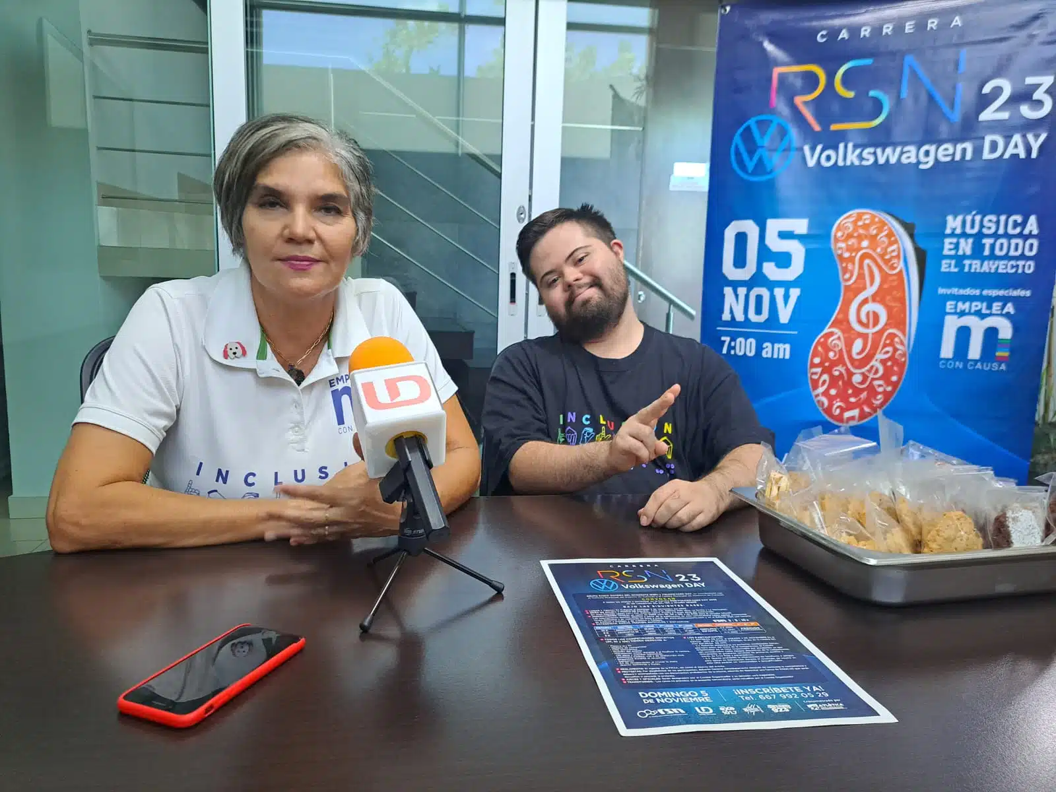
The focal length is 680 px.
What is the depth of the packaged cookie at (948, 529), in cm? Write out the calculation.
Endpoints: (921, 539), (983, 539)
Physical size ≈ 8.0 cm
Size in the image = 983 − 921 = 62 px
Distance = focal length × physical size / size in the image = 680 × 8.0 / 62 = 87.7 cm
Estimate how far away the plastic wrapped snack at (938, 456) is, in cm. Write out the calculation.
Endpoints: (902, 455), (967, 462)
Physical size ≈ 10.2 cm
Size in the image = √((967 − 902)² + (462 − 455)²) = 65 px
Distance = focal length × physical size / size in the image = 680 × 10.2 / 65 = 106.7 cm
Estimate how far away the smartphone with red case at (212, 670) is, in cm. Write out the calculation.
Endpoints: (139, 719), (287, 633)
Physical size ≈ 16.2 cm
Size in the image = √((287 − 139)² + (719 − 633)²) = 171 px
Distance = focal length × physical size / size in the image = 680 × 16.2 / 171 = 64.4 cm
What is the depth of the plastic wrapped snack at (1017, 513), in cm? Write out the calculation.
Endpoints: (1017, 486), (1017, 547)
Physical size ≈ 8.1 cm
Size in the image = 547 − 486 = 61 px
Distance = focal length × physical size / size in the image = 680 × 8.1 / 61 = 90.3 cm
